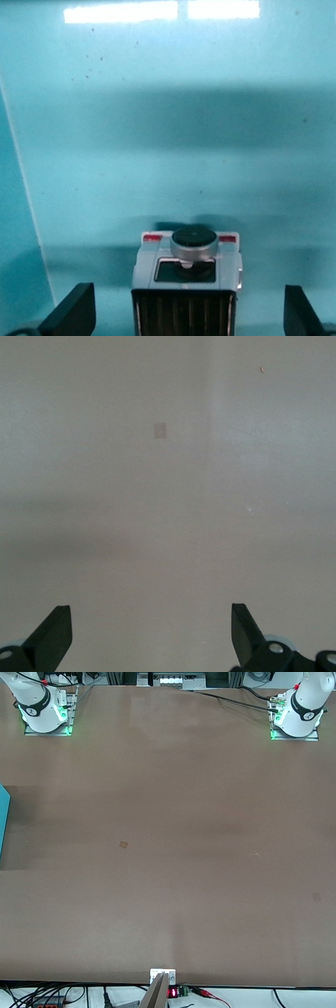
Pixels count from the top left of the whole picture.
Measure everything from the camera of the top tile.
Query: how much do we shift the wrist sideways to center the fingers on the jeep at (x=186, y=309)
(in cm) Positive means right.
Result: -0.1
